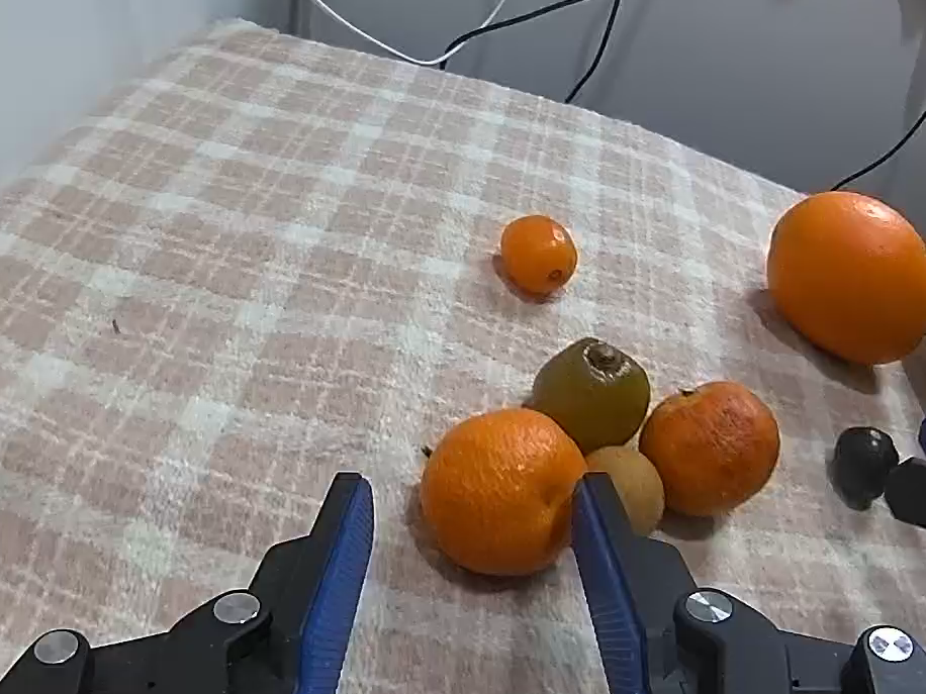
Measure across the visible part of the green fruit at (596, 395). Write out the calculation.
Actual size ≈ 2.9 cm
Opposite edges: (553, 357), (636, 430)
Apparent size = √((636 − 553)² + (430 − 357)²) = 111 px
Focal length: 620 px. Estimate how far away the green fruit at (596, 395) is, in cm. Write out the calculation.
Depth = focal length × actual size ÷ apparent size = 620 × 2.9 ÷ 111 = 16.2 cm
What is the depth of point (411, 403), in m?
0.164
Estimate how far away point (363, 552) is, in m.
0.103
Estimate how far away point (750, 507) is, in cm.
16.9
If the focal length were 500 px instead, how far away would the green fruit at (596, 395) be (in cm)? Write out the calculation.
Depth = focal length × actual size ÷ apparent size = 500 × 2.9 ÷ 111 = 13.1 cm
